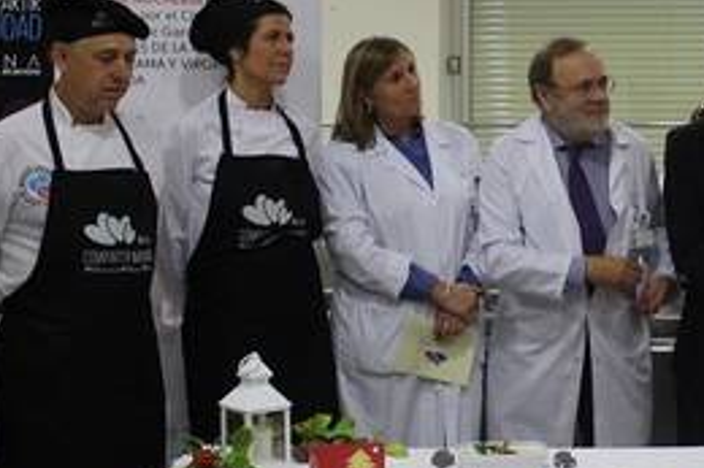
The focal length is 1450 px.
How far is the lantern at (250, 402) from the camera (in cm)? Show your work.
Edges: (256, 353), (259, 464)
Physical size ~ 19.3 cm
Size in the image = sqrt((259 - 256)**2 + (464 - 353)**2) = 111 px
Distance from the camera = focal length * physical size / size in the image = 1450 * 19.3 / 111 = 252.1 cm
